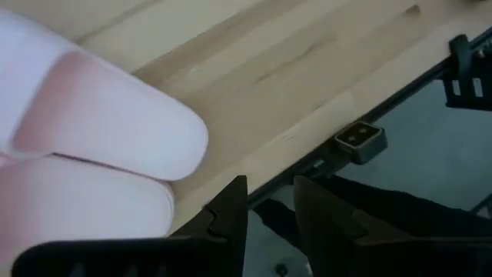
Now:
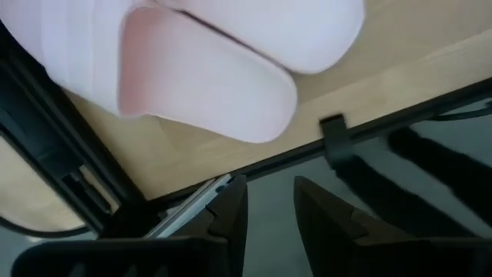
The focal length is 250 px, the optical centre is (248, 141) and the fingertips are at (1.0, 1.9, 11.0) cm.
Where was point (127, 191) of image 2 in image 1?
out of view
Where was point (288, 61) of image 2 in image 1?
[160, 174]
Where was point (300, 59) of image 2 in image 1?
[170, 169]
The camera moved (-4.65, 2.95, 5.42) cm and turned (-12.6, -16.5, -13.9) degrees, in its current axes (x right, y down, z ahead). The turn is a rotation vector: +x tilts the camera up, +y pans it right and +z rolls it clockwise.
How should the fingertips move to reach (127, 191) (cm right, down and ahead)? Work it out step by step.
In image 1: out of view, so can't triangulate
Depth by eye ~ 27.5 cm
Right of the camera ~ -13.4 cm
Down from the camera ~ 5.7 cm
From the fingertips = (right, down, depth) - fingertips = (-13.4, 5.7, 27.5) - (1.0, 1.9, 11.0) = (-14.4, 3.8, 16.5) cm
Would the fingertips close on that exact spot? no
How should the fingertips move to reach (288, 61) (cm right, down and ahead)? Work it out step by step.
In image 1: (160, 174)
Lens distortion: small
Without the rotation = (160, 174) rotated by (12.6, 16.5, 13.9) degrees = (236, 106)
Shift in x = 236 - 288 = -52 px
Pixels from centre = 236 - 248 = -12 px
Depth = (focal length * move right - pixels from centre * move ahead) / shift = (250 * (-4.65) - (-12) * 5.42) / (-52) = (-1162.5 - (-65.04)) / (-52) = -1097.46 / (-52) = 21.1 cm
Right of the camera = (x - centre x) * depth / focal length = (288 - 248) * 21.1 / 250 = 3.4 cm
Down from the camera = (y - centre y) * depth / focal length = (61 - 141) * 21.1 / 250 = -6.8 cm
From the fingertips = (right, down, depth) - fingertips = (3.4, -6.8, 21.1) - (1.0, 1.9, 11.0) = (2.4, -8.7, 10.1) cm
Would the fingertips close on that exact spot? no
